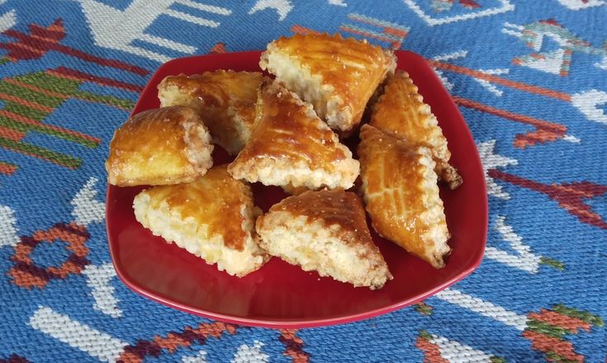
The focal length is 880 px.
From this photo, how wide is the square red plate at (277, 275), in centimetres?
About 20.4 cm, judging by the image.
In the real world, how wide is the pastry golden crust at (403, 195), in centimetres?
That'd be about 4.1 cm.
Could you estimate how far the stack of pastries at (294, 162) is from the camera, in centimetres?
Maybe 47.6 cm.
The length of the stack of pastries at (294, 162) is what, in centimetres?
Around 19.2 cm, longest side.
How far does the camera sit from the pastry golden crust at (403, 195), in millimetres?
Estimated at 477 mm.
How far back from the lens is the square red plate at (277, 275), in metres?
I'd say 0.482 m.
